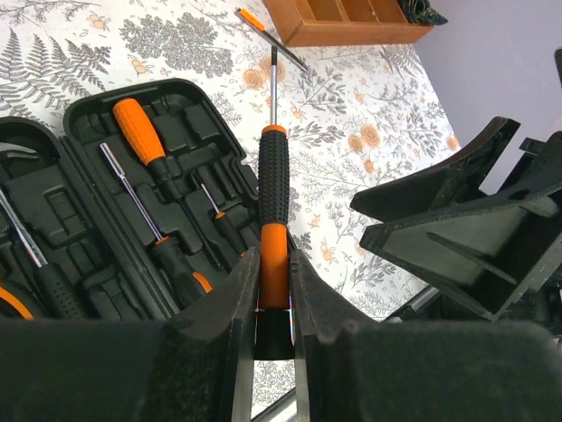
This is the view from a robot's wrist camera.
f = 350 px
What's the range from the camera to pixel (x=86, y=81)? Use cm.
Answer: 34.5 centimeters, roughly.
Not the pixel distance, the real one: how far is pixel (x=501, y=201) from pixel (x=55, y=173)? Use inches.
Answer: About 12.4 inches, straight-line.
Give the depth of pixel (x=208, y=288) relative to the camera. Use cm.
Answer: 31.4 centimeters or so.
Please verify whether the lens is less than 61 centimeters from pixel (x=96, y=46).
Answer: yep
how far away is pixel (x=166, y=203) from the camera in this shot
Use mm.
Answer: Looks like 331 millimeters.
